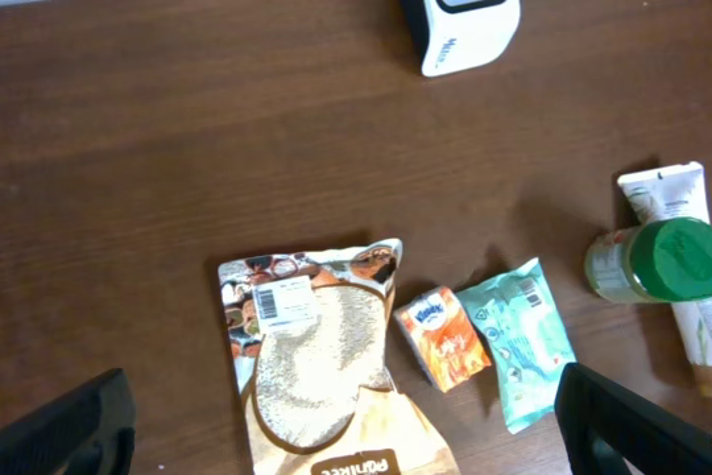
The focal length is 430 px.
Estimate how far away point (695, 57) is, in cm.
46.9
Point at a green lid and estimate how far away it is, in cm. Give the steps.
Pixel: (679, 257)
Opposite edges: (673, 220), (685, 299)
Size in the image = √((685 − 673)² + (299 − 220)²) = 80 px
Physical size ≈ 6.2 cm
Distance from the camera = focal length × physical size ÷ size in the image = 430 × 6.2 ÷ 80 = 33.3 cm
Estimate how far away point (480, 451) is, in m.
0.368
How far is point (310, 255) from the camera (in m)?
0.364
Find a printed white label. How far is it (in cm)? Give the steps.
Pixel: (284, 297)
Opposite edges: (256, 310), (315, 298)
Size in the image = √((315 − 256)² + (310 − 298)²) = 60 px
Physical size ≈ 5.0 cm
Distance from the camera = focal length × physical size ÷ size in the image = 430 × 5.0 ÷ 60 = 35.8 cm
